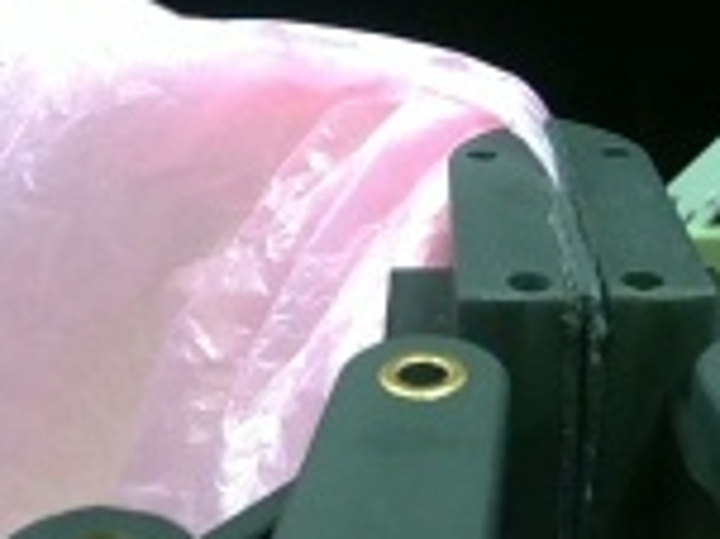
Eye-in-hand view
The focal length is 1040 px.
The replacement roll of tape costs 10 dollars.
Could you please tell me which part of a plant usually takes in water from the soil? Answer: The roots
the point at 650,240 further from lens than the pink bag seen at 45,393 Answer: No
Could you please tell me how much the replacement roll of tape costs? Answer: 10 dollars
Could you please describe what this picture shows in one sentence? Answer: A dark gripper is pinching the edge of a shiny, translucent pink plastic sheet or bag against a black background.
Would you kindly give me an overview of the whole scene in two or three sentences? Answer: Crinkled, see-through pink plastic fills much of the left side and is held between two dark gripper jaws on the right. One of the gripper's dark parts in front has a hole with a gold-coloured ring. The background at the top is black, with a bit of something pale green at the right edge.
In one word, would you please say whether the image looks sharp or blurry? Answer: Blurry
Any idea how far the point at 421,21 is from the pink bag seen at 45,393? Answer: 52.5 inches
